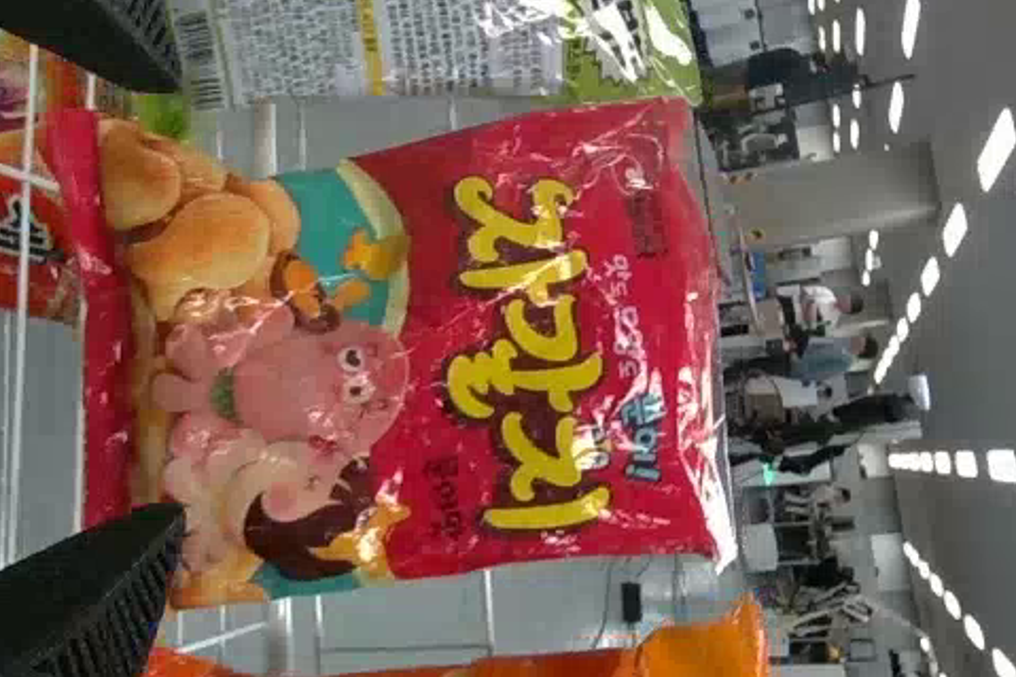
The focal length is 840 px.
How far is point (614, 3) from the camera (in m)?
0.341
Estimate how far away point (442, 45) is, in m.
0.319
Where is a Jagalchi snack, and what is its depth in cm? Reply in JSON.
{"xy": [423, 357], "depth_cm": 27.9}
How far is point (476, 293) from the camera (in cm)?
28.6
